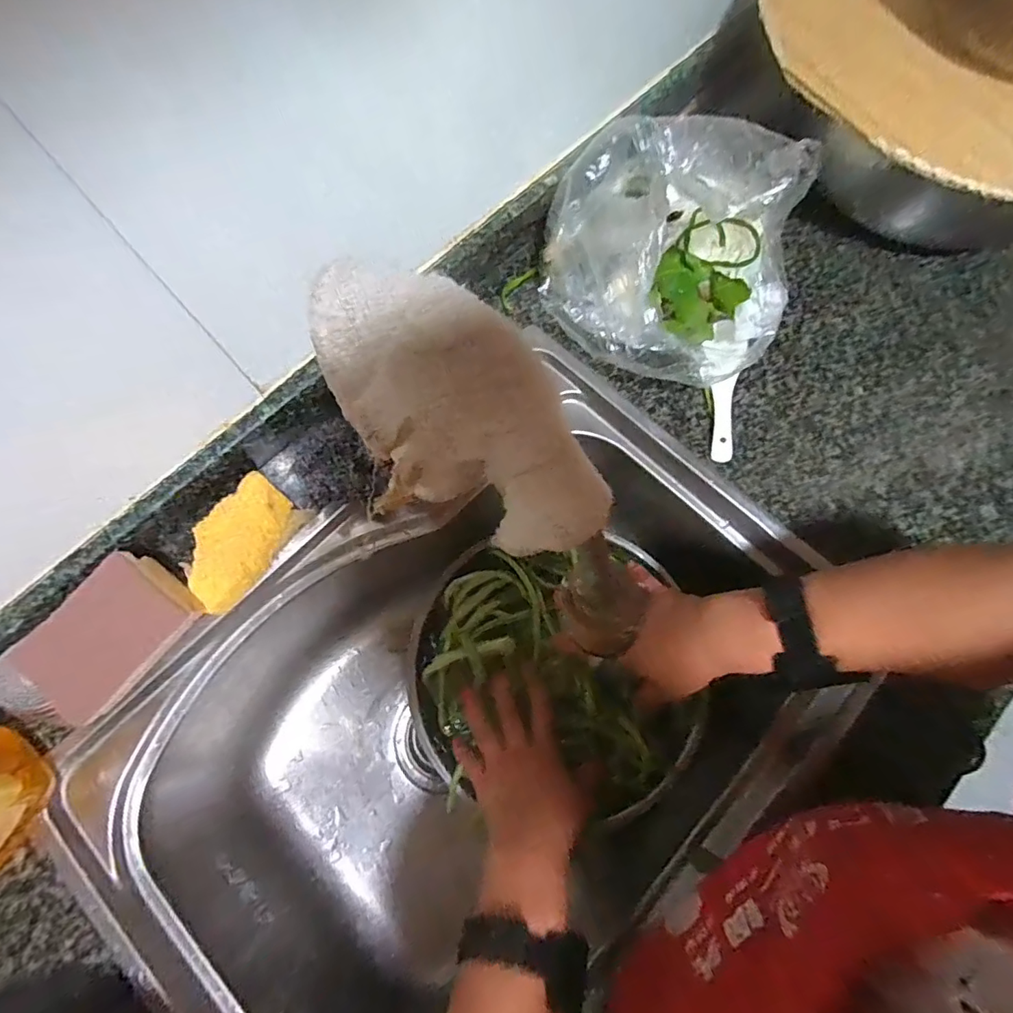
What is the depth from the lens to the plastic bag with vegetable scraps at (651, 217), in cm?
46.4
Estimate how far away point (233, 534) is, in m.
0.43
